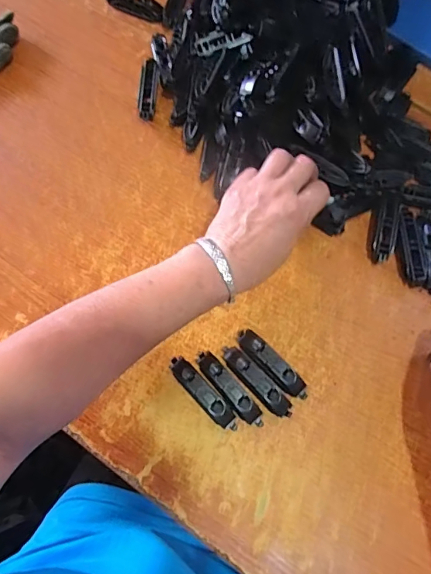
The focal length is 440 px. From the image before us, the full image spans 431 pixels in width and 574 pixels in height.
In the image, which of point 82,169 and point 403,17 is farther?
point 403,17

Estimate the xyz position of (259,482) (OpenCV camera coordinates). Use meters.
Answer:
(0.038, 0.171, 0.377)

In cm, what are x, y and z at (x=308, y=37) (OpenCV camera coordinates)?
(10.0, -26.8, 48.0)

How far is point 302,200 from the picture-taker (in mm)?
383

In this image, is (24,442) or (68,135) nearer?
(24,442)

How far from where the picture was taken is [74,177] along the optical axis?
470 mm

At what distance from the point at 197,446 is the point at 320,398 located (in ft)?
0.40

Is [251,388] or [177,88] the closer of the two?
[251,388]

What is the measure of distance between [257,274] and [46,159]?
0.27 m

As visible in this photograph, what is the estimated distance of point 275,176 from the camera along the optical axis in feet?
1.28

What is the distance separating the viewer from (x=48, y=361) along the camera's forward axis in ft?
0.99

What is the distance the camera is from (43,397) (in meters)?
0.30

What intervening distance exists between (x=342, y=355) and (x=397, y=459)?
101 millimetres

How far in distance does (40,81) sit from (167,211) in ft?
0.75

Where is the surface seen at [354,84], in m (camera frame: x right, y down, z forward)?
(0.145, -0.212, 0.466)

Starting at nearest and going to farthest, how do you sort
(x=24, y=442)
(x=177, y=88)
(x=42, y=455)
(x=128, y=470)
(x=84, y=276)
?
(x=24, y=442), (x=128, y=470), (x=84, y=276), (x=177, y=88), (x=42, y=455)

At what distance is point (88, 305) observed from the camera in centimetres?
33.1

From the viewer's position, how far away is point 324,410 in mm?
397

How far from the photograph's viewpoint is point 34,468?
73.3cm

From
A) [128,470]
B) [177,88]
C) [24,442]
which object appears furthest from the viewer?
[177,88]

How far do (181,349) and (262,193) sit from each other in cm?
16.3

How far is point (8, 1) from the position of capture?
55.2 cm

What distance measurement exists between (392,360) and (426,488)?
0.371 feet
